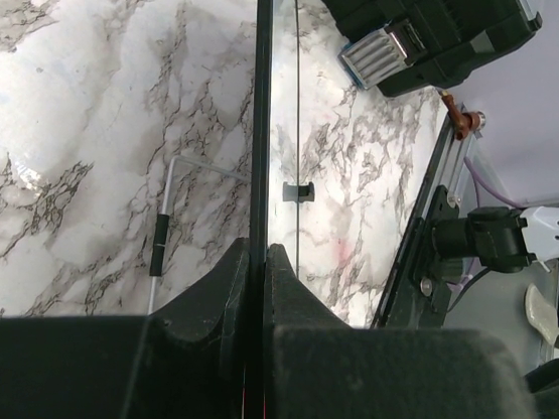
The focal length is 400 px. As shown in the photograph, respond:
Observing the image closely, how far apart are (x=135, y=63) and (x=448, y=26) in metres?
0.37

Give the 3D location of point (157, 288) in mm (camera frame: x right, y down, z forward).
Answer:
(-105, 68, 337)

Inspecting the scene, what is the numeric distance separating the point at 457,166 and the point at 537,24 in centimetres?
30.4

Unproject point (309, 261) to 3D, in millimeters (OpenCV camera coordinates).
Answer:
(35, 60, 461)

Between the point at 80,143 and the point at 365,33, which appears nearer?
the point at 80,143

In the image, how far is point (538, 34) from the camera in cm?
63.6

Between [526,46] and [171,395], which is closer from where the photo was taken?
[171,395]

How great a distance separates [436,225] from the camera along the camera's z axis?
63.6cm

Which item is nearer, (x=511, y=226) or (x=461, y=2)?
(x=461, y=2)

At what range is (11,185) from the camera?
0.28 m

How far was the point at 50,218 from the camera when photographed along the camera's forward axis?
0.955 feet

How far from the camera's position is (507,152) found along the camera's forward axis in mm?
816

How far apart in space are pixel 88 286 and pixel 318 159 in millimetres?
303

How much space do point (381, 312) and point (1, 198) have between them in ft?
1.48

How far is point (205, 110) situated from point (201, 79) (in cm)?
3.3

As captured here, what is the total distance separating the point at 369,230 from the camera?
54.3 cm

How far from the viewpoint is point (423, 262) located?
0.61m

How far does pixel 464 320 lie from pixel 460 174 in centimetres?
26.6

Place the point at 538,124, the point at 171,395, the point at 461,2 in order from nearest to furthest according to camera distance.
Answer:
the point at 171,395 < the point at 461,2 < the point at 538,124

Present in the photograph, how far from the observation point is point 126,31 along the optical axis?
1.153 feet

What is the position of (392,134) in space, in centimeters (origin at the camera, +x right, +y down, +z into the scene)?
(17.6, -11.7, 61.7)

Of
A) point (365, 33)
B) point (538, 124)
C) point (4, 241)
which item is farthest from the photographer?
point (538, 124)

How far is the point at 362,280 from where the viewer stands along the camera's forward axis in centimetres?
51.8
